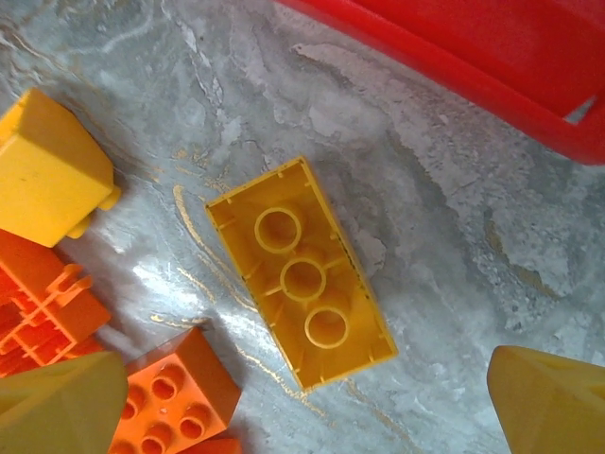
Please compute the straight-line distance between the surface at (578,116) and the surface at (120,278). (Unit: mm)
That's roughly 148 mm.
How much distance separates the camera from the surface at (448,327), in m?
I'd say 0.128 m.
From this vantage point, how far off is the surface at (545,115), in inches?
3.3 in.
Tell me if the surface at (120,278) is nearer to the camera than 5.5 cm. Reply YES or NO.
NO
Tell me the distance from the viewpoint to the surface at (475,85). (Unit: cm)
That's 8.3 cm.
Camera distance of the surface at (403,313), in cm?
Maybe 12.8 cm.
